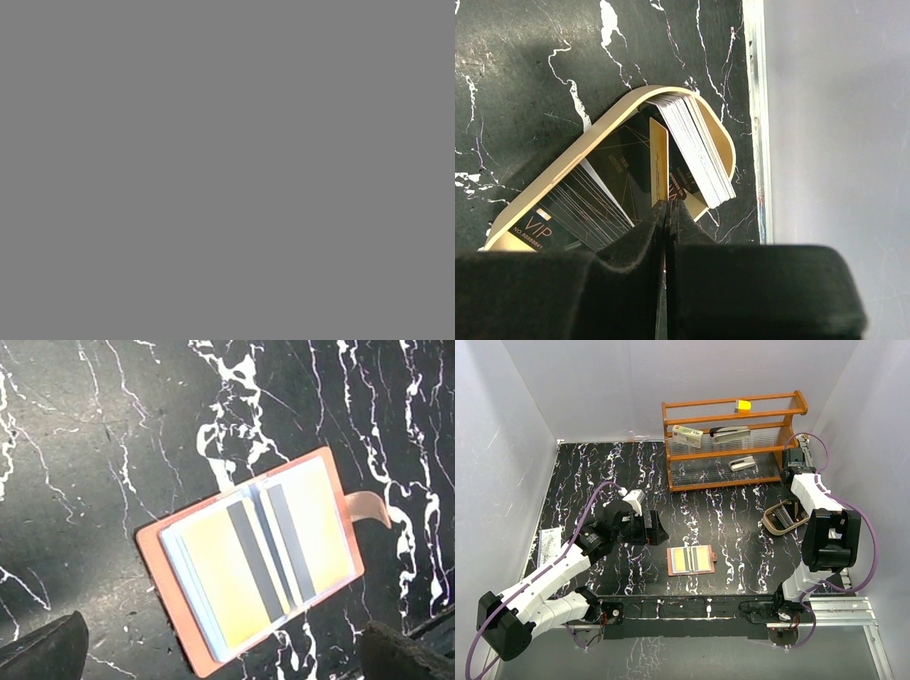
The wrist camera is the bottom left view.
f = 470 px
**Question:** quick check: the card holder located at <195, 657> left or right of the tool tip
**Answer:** Left.

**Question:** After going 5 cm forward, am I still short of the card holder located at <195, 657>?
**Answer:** Yes.

